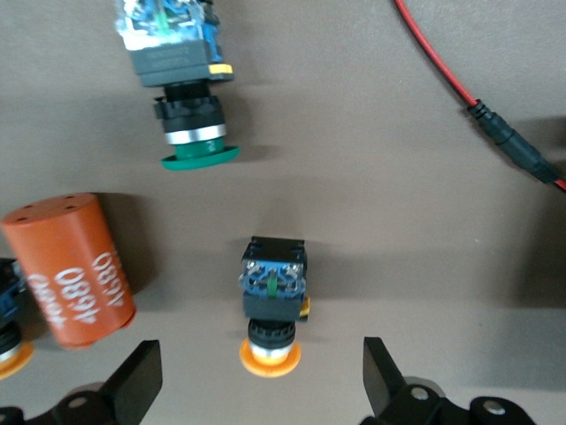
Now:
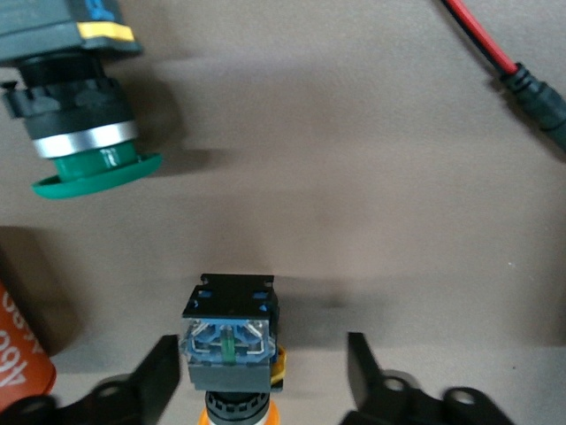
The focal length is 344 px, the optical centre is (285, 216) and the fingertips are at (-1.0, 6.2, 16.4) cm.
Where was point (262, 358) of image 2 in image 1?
[295, 294]
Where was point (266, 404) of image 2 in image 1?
[293, 336]
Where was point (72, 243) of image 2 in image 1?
[162, 208]
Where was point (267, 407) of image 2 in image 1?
[293, 338]
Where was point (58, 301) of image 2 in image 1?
[143, 252]
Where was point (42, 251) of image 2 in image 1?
[139, 213]
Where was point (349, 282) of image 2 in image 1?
[359, 248]
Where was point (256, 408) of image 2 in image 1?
[286, 336]
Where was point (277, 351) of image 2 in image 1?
[305, 292]
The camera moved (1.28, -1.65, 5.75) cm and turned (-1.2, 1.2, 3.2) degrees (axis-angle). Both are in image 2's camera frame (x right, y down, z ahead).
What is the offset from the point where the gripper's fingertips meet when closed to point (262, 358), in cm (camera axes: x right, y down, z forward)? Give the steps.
Same point in image 1: (295, 294)
Lens distortion: small
Without the rotation = (295, 294) rotated by (1.2, -1.2, -3.2) degrees = (292, 286)
Parallax in y = 286 - 358 = -72 px
Pixels from centre = 286 - 216 = 70 px
Depth = (focal length * move down - pixels from centre * move ahead) / parallax = (344 * (-1.65) - 70 * 5.75) / (-72) = (-567.6 - 402.5) / (-72) = -970.1 / (-72) = 13.5 cm
Right of the camera = (x - centre x) * depth / focal length = (262 - 285) * 13.5 / 344 = -0.9 cm
Down from the camera = (y - centre y) * depth / focal length = (358 - 216) * 13.5 / 344 = 5.6 cm
From the fingertips = (right, down, depth) - fingertips = (-0.9, 5.6, 13.5) - (-1.0, 6.2, 16.4) = (0.1, -0.6, -2.9) cm
Between the fingers? maybe
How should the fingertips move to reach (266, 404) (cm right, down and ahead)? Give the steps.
Same point in image 1: (293, 336)
Lens distortion: small
Without the rotation = (293, 336) rotated by (1.2, -1.2, -3.2) degrees = (292, 327)
Parallax in y = 327 - 404 = -77 px
Pixels from centre = 327 - 216 = 111 px
Depth = (focal length * move down - pixels from centre * move ahead) / parallax = (344 * (-1.65) - 111 * 5.75) / (-77) = (-567.6 - 638.25) / (-77) = -1205.85 / (-77) = 15.7 cm
Right of the camera = (x - centre x) * depth / focal length = (266 - 285) * 15.7 / 344 = -0.9 cm
Down from the camera = (y - centre y) * depth / focal length = (404 - 216) * 15.7 / 344 = 8.6 cm
From the fingertips = (right, down, depth) - fingertips = (-0.9, 8.6, 15.7) - (-1.0, 6.2, 16.4) = (0.1, 2.4, -0.7) cm
Between the fingers? no
